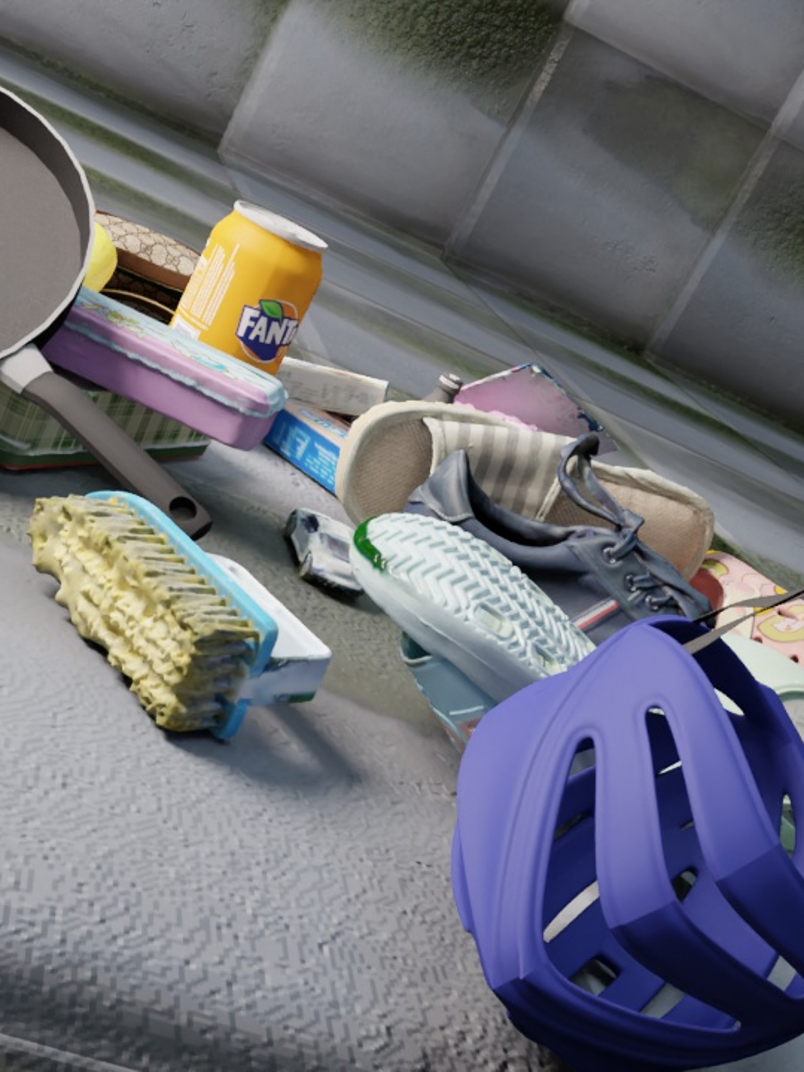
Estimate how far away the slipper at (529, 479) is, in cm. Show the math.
Edges: (340, 453), (714, 518)
Actual span across the view: about 24.4 cm
Span in pixels = sqrt((714 - 340)^2 + (518 - 453)^2) = 380 px
Focal length: about 1370 px
Depth = focal length * actual span / span in pixels = 1370 * 24.4 / 380 = 88.0 cm
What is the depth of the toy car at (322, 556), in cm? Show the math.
Edges: (290, 512), (361, 592)
Actual span across the view: about 6.1 cm
Span in pixels = sqrt((361 - 290)^2 + (592 - 512)^2) = 107 px
Depth = focal length * actual span / span in pixels = 1370 * 6.1 / 107 = 78.1 cm
